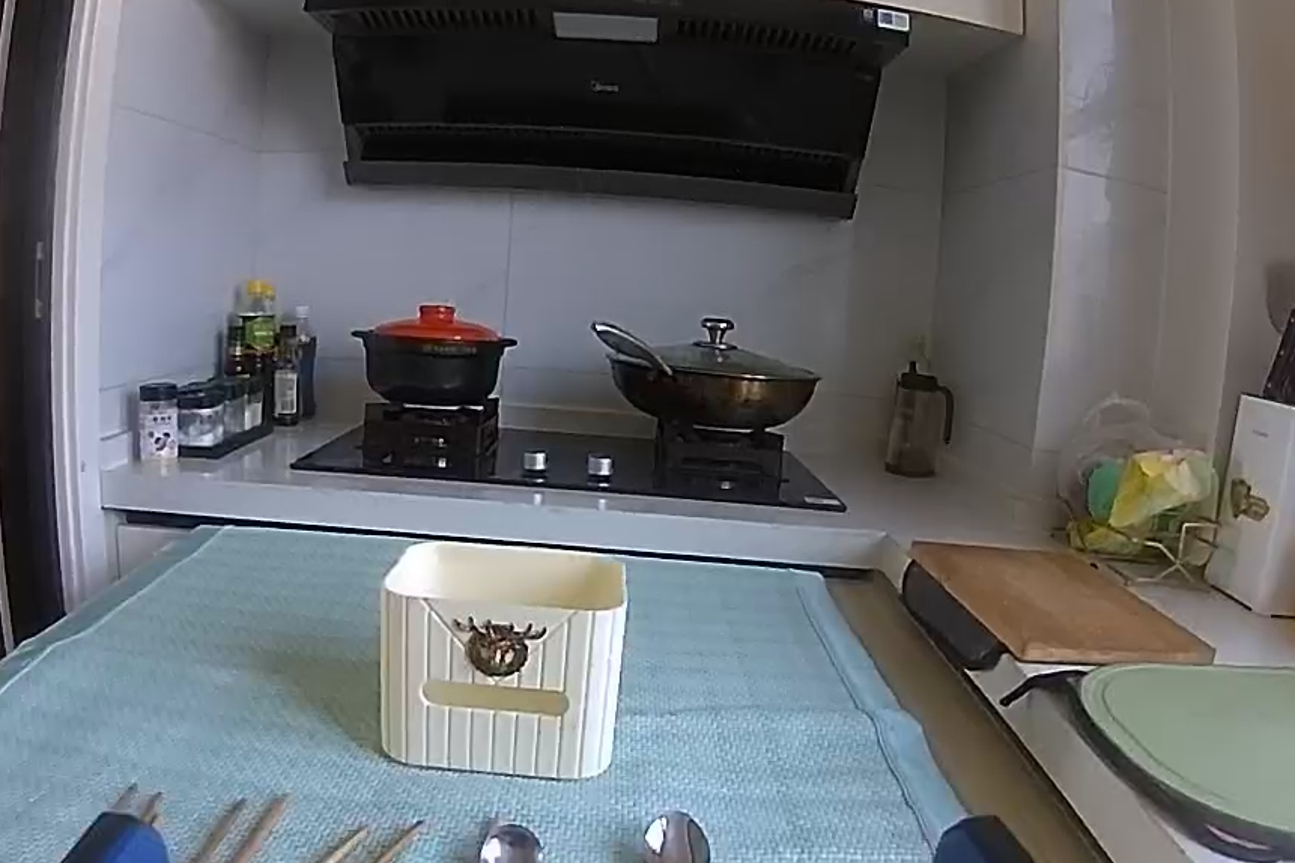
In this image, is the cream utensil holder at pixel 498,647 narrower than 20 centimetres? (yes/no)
yes
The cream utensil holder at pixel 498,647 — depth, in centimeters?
59.1
